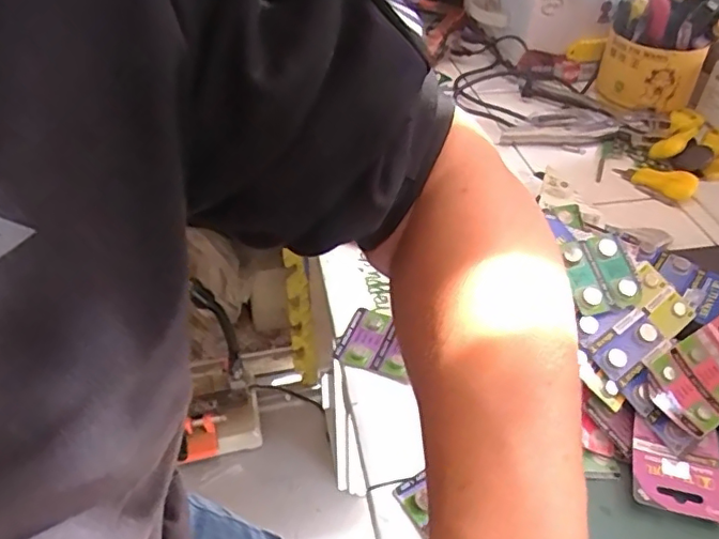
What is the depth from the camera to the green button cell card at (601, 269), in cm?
38.5
